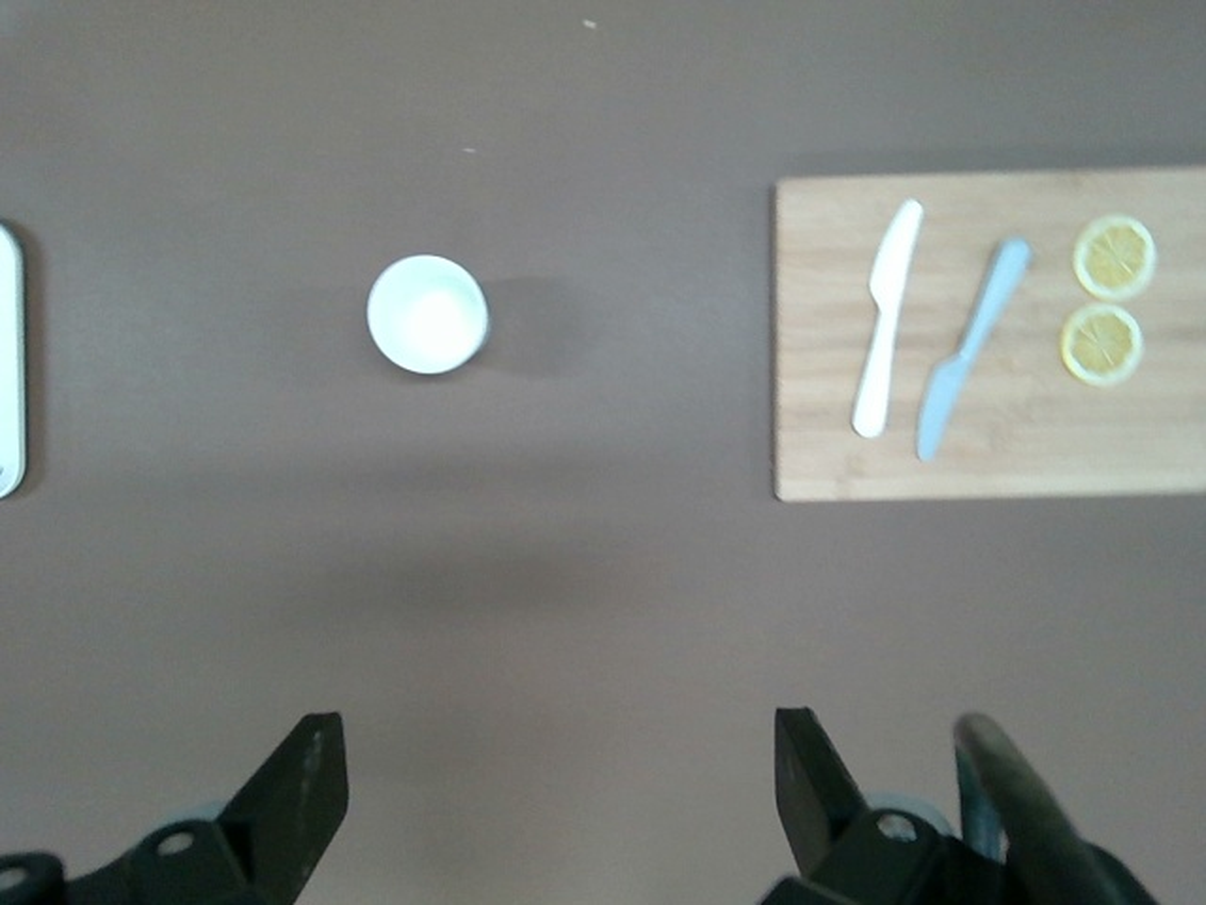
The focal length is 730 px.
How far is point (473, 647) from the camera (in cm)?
58.4
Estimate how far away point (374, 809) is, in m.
0.599
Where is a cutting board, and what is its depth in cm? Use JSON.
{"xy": [1031, 432], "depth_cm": 54.9}
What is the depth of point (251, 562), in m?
0.579
